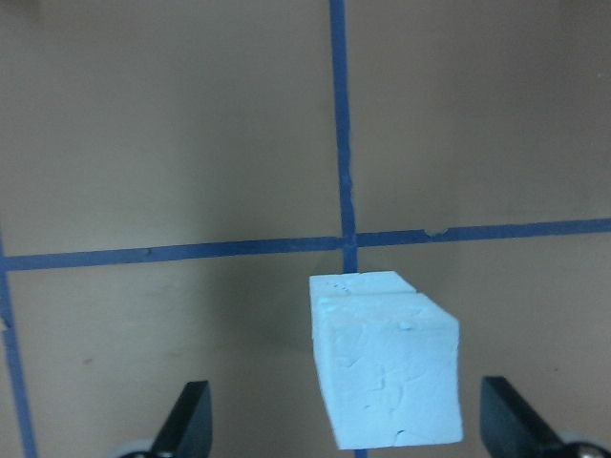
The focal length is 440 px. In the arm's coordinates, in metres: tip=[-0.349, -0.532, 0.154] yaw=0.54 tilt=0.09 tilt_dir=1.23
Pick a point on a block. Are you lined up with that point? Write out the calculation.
Block: pixel (385, 341)
Where the gripper would land: (330, 353)
Error right in the image ≈ 0.025 m
Error up in the image ≈ 0.005 m
Image right, in the arm's axes = (cos(yaw), sin(yaw)) = (cos(0.54), sin(0.54)) = (0.858, 0.514)
Image up, in the arm's axes = (-sin(yaw), cos(yaw)) = (-0.514, 0.858)
Move = error right · image right + error up · image up = 0.025 · (0.858, 0.514) + 0.005 · (-0.514, 0.858) = (0.019, 0.017) m
Goal = tip + move = (-0.349, -0.532) + (0.019, 0.017) = (-0.330, -0.515) m
Length of the move = √(0.019² + 0.017²) = 0.025 m
Lined up (within 0.02 m)? 0.025 ≥ 0.02, so no
